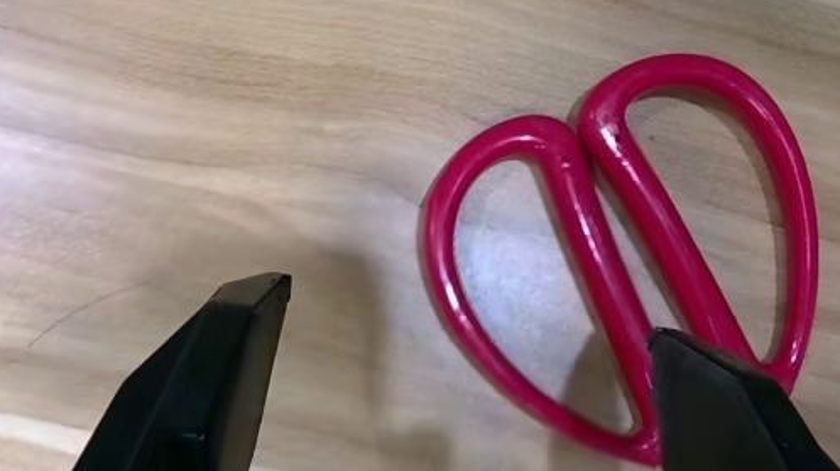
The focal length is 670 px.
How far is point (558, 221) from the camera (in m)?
0.148
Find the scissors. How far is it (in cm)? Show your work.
Position in the image: (543, 140)
Opposite edges: (470, 354), (805, 166)
Size in pixels = sqrt((805 - 470)**2 + (354 - 166)**2) = 384 px
Real size ~ 8.5 cm
Depth = focal length * real size / size in pixels = 670 * 8.5 / 384 = 14.8 cm
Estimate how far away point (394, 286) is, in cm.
14.6
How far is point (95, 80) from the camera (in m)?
0.145
